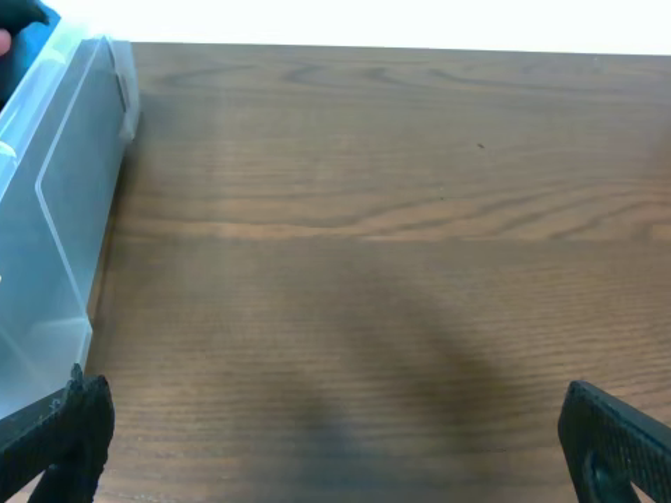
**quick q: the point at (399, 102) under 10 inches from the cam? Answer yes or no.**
no

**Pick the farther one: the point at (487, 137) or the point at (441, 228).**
point at (487, 137)

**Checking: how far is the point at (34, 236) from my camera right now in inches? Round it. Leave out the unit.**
8

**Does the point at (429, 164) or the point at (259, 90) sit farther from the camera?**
point at (259, 90)

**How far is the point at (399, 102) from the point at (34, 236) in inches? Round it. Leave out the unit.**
15

